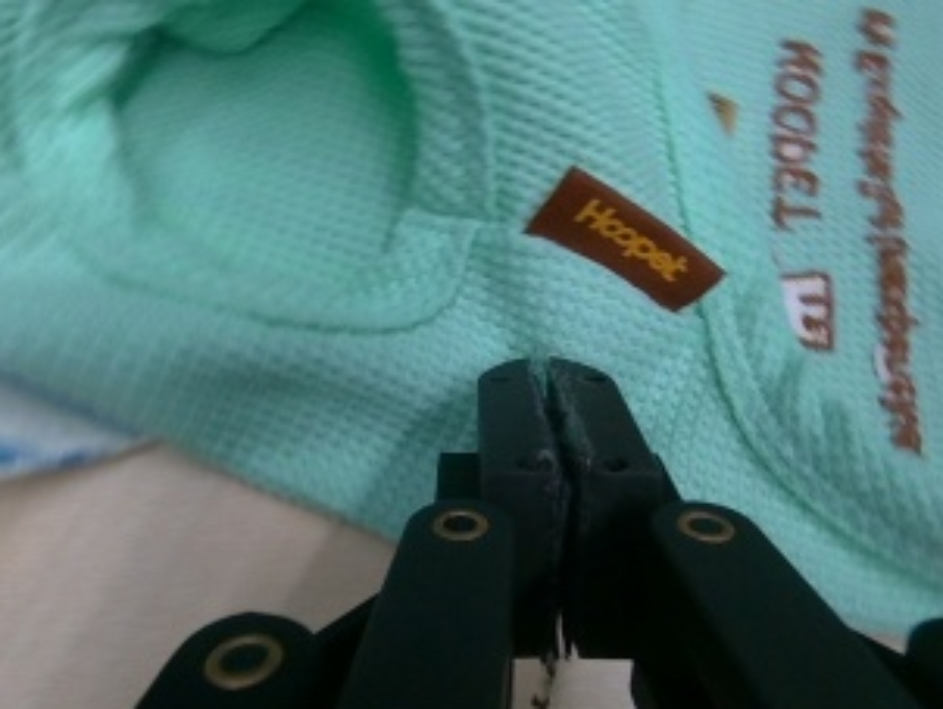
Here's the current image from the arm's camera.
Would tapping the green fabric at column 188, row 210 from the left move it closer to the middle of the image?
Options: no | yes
yes
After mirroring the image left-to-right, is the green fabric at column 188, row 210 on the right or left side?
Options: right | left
right
